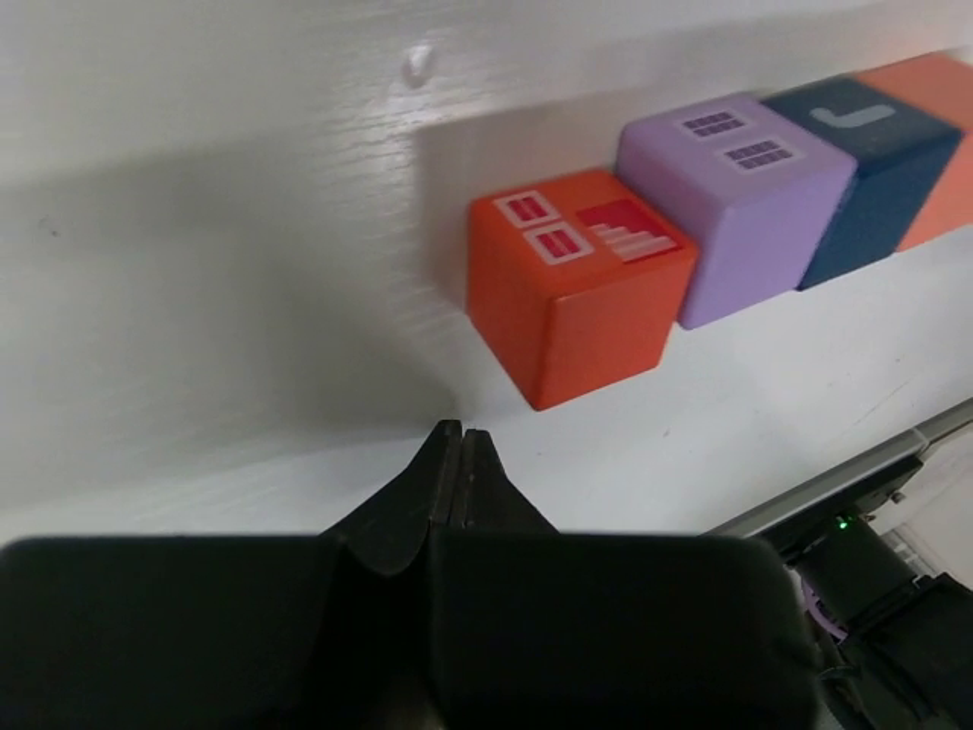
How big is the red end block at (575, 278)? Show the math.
Real size ~ 4.4 cm
Opposite edges: (471, 319), (686, 237)
Size in pixels = sqrt((686 - 471)**2 + (319 - 237)**2) = 230 px
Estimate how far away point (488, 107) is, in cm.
9.5
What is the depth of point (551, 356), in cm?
10.0
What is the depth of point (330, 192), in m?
0.093
